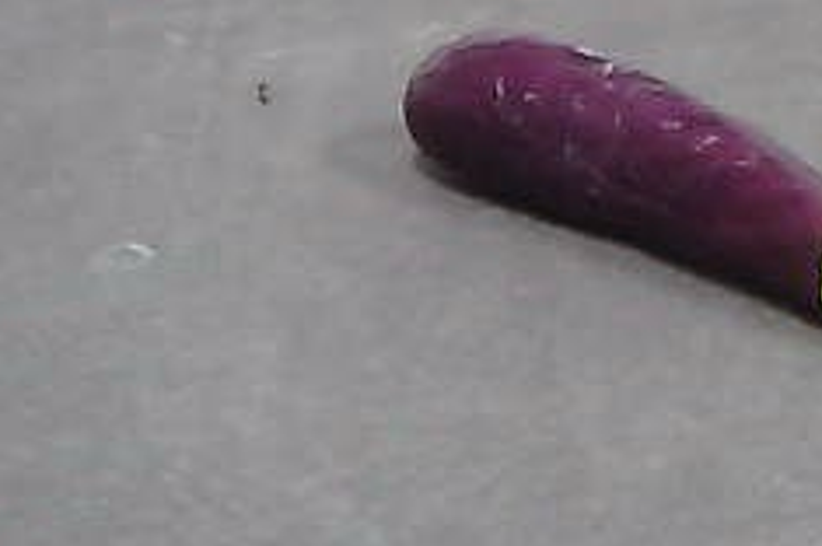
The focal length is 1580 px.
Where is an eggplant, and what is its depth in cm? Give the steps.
Location: (554, 127)
Opposite edges: (661, 254), (714, 110)
Apparent size = √((714 - 661)² + (254 - 110)²) = 153 px
Actual size ≈ 3.8 cm
Distance from the camera = focal length · actual size / apparent size = 1580 · 3.8 / 153 = 39.2 cm
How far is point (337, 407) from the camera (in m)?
0.353
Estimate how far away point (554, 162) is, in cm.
40.4
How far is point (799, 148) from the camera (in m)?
0.453
